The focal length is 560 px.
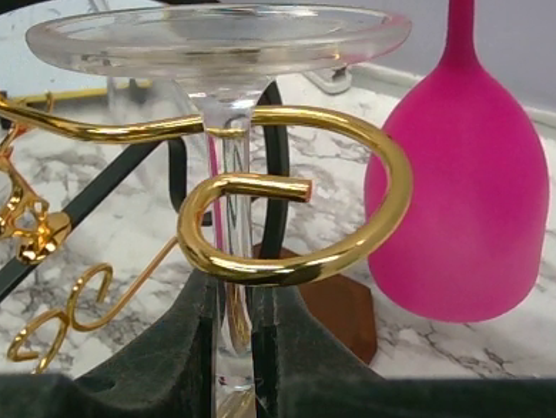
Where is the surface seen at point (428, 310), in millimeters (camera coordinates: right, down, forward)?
(69, 46, 257)

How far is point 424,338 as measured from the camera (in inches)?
14.32

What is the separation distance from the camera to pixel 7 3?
6.00 inches

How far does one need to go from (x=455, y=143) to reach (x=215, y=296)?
0.425 ft

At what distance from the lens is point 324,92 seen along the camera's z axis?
54.4 centimetres

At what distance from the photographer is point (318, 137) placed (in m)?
0.505

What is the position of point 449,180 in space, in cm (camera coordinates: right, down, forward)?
(6.5, -1.1, 21.4)

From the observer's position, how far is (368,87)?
537 millimetres

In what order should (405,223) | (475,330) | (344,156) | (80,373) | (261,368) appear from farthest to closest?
(344,156) → (80,373) → (475,330) → (405,223) → (261,368)

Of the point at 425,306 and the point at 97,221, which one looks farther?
the point at 97,221

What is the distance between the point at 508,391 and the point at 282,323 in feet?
0.224

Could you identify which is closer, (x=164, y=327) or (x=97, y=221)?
(x=164, y=327)

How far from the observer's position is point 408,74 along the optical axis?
1.775 ft

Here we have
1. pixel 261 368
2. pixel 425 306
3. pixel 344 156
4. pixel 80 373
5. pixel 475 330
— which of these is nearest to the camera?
pixel 261 368

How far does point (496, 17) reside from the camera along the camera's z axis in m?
0.455

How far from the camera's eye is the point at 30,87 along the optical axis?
0.591 m

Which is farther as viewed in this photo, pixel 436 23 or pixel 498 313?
pixel 436 23

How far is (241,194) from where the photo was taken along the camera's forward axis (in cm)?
11.2

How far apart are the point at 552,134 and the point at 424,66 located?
0.447 ft

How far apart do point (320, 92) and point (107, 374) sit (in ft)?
1.618

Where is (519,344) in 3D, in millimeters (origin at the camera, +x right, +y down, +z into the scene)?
(150, 84, 349)

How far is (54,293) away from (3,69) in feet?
0.967

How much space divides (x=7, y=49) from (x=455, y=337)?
54.1 cm
